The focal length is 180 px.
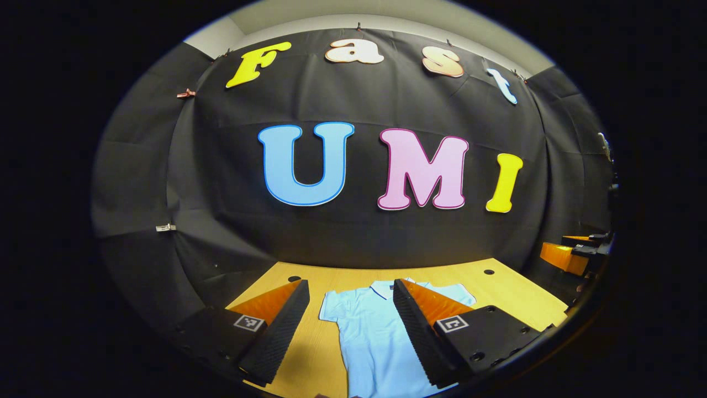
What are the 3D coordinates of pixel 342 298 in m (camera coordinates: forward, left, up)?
(0.488, 0.035, -0.360)

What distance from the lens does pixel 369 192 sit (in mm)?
583

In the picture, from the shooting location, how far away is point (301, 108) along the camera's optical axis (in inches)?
20.10

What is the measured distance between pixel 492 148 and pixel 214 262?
4.256 ft

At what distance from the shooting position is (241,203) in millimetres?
576

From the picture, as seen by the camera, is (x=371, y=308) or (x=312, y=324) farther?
(x=371, y=308)

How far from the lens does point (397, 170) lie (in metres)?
0.56

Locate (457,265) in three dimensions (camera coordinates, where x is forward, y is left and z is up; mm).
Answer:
(679, -499, -346)

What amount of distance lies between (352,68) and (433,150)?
47.0 cm

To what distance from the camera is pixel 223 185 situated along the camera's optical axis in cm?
55.4

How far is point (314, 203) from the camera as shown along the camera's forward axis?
579 millimetres

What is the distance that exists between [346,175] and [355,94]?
332 millimetres

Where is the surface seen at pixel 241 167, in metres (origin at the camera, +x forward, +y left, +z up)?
(0.542, 0.414, 0.140)

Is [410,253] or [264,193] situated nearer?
[264,193]

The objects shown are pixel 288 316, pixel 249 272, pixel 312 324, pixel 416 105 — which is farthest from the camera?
pixel 249 272

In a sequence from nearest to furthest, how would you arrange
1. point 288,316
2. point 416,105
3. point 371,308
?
1. point 288,316
2. point 371,308
3. point 416,105

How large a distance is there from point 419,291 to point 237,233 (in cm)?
72.6

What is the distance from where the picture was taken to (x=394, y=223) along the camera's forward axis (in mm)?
614

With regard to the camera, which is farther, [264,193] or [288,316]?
[264,193]

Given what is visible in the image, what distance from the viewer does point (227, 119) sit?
496 mm

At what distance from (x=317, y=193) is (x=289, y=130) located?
26.8cm

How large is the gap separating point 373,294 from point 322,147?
58.6cm

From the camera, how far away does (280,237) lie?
25.12 inches
